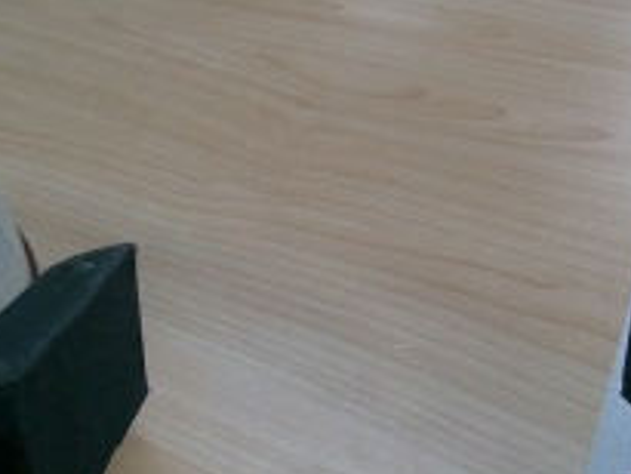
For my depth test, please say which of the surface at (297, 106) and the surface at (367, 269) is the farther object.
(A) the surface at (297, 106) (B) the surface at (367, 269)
A
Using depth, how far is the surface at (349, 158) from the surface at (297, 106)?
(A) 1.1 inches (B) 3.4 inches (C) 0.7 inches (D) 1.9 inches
D
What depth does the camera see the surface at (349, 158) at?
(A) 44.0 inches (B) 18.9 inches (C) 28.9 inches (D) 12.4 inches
D
